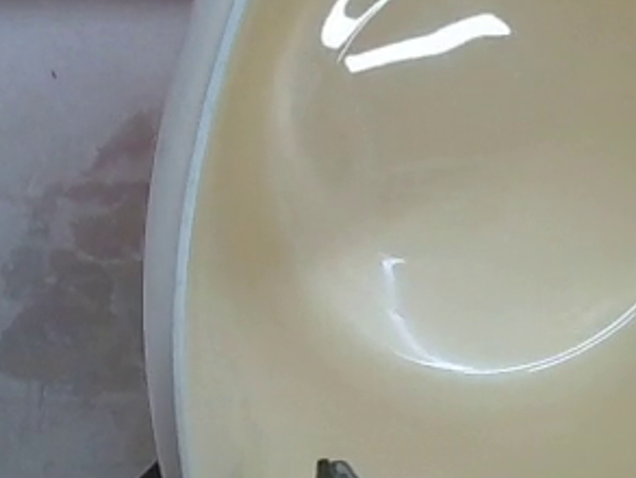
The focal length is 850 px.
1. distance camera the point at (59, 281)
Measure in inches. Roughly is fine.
approx. 11 inches
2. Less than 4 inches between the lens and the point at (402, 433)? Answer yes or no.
no
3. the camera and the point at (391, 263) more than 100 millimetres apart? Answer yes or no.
yes
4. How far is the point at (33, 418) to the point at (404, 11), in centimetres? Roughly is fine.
approx. 17 centimetres
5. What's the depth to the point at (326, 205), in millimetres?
approx. 187 millimetres
